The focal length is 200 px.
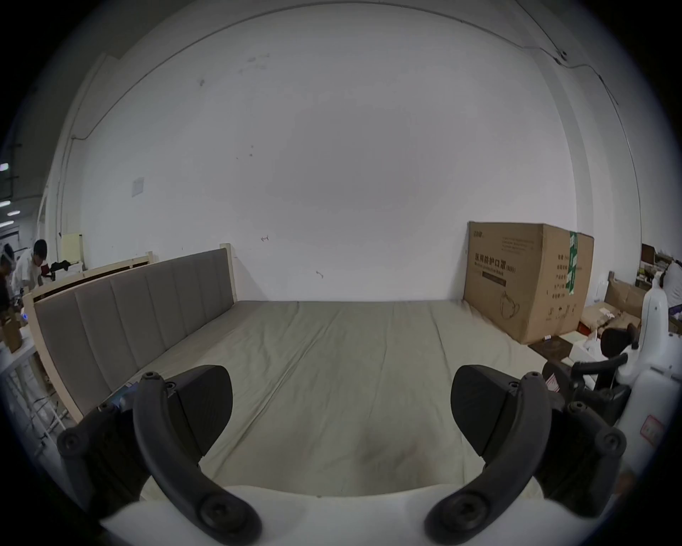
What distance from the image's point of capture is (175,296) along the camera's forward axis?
683 millimetres

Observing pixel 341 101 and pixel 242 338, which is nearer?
pixel 242 338

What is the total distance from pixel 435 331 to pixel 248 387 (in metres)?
0.74

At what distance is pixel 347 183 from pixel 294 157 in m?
0.35

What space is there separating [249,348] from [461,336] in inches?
33.29

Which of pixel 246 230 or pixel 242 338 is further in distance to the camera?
pixel 246 230

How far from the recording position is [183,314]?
28.42 inches

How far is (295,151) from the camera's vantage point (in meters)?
1.03

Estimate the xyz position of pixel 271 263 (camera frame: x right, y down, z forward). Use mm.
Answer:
(-425, -63, 1179)

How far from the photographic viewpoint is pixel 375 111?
3.086 feet

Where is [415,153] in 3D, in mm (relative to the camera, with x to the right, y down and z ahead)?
(433, -698, 992)

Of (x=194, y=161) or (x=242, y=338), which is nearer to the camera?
(x=242, y=338)

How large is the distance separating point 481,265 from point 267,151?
1.41 metres

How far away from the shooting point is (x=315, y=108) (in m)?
0.95

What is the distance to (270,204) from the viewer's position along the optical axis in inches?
43.46

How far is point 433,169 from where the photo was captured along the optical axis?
3.300ft

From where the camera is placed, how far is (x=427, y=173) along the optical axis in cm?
101.5

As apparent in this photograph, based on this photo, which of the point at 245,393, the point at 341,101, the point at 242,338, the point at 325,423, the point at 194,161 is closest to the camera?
the point at 325,423

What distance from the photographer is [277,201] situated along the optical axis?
109.8cm

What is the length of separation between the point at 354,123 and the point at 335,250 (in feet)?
2.54

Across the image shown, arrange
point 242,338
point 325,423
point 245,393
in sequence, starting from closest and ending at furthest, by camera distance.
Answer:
point 325,423 → point 245,393 → point 242,338

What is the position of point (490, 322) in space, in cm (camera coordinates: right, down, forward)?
(72.8, 23.8, 79.9)

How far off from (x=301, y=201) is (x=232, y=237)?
50.0 centimetres
